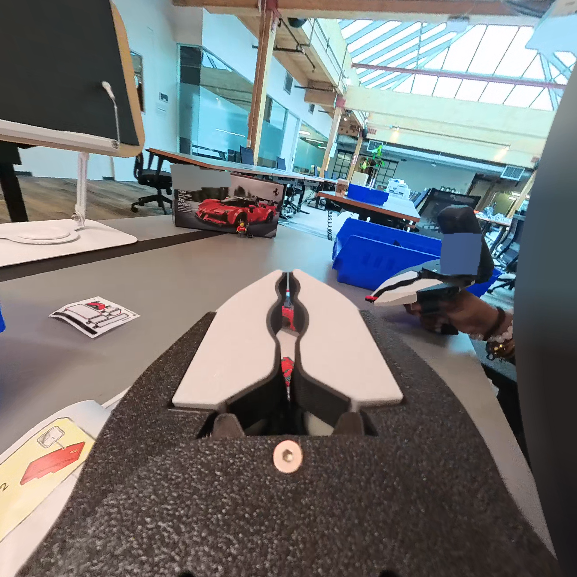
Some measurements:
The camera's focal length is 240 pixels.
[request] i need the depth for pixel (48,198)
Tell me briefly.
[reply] About 271.7 centimeters from the camera.
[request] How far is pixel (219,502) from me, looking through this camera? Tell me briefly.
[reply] Depth: 4.4 centimeters.
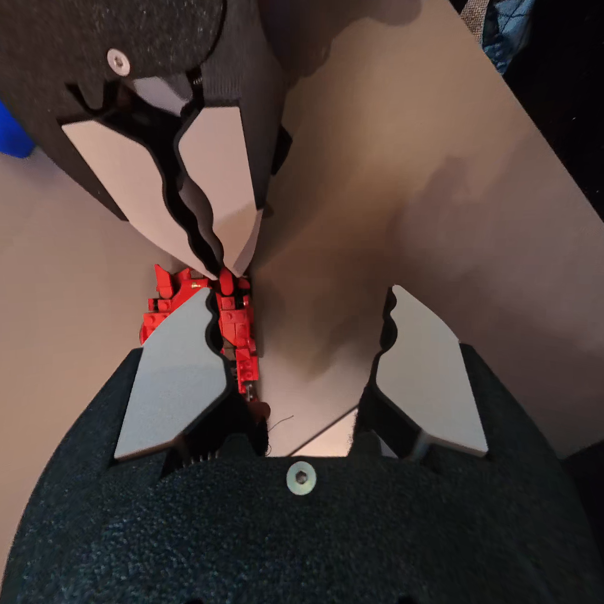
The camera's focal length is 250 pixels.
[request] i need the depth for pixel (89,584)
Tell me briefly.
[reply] About 3.8 centimeters from the camera.
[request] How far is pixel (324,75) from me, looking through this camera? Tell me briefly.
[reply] Depth: 16.2 centimeters.
